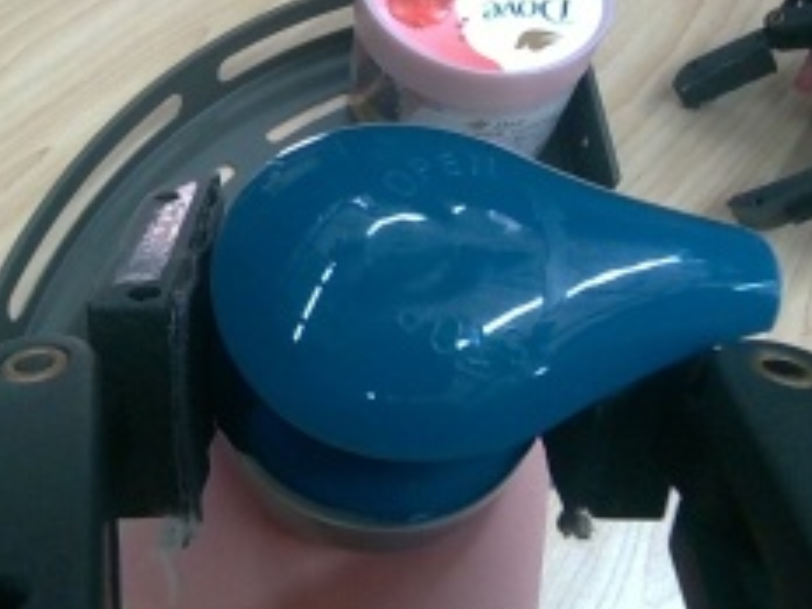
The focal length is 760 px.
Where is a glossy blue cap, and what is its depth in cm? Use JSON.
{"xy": [463, 302], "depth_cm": 7.5}
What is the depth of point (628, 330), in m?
0.076
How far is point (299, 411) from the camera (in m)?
0.074
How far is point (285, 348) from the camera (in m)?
0.075
